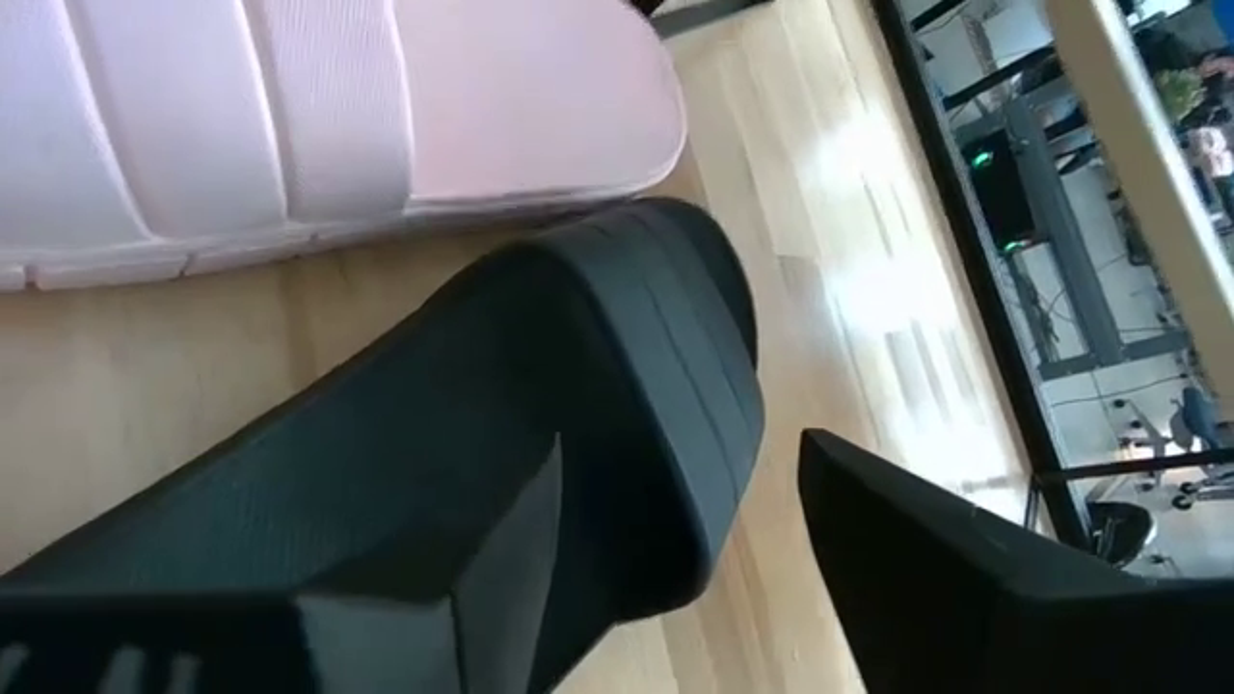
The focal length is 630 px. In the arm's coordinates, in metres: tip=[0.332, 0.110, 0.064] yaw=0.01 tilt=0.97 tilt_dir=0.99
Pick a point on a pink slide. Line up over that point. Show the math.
Pink slide: pixel (238, 133)
Spot straight below the gripper: (478, 508)
Gap right in the image ≈ -0.076 m
Gap up in the image ≈ 0.050 m
Image right, in the arm's axes = (cos(yaw), sin(yaw)) = (cos(0.01), sin(0.01)) = (1.000, 0.010)
Image up, in the arm's axes = (-sin(yaw), cos(yaw)) = (-0.010, 1.000)
Move = gap right · image right + gap up · image up = -0.076 · (1.000, 0.010) + 0.050 · (-0.010, 1.000) = (-0.076, 0.049) m
New position = tip + move = (0.332, 0.110) + (-0.076, 0.049) = (0.256, 0.159) m
Distance to move = √((-0.076)² + 0.049²) = 0.090 m
Lined up before moving (within 0.02 m)? 0.090 ≥ 0.02, so no
